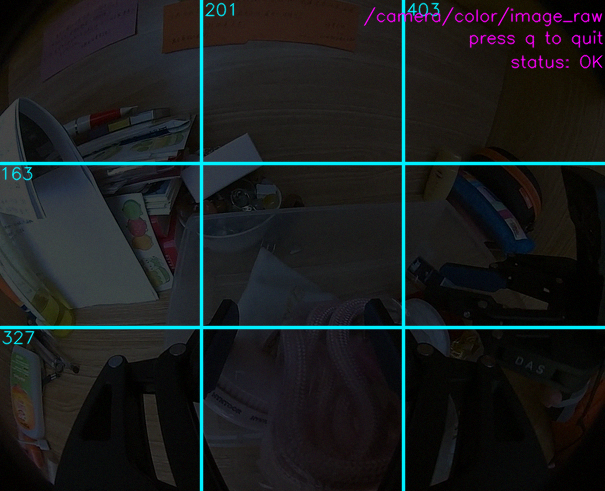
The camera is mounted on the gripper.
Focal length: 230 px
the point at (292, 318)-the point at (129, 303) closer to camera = The point at (292, 318)
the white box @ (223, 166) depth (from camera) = 19 cm
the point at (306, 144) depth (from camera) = 27 cm
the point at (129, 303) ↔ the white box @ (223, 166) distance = 17 cm
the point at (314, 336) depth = 11 cm
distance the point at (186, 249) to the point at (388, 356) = 14 cm
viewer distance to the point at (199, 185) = 19 cm
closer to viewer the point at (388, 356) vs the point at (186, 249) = The point at (388, 356)
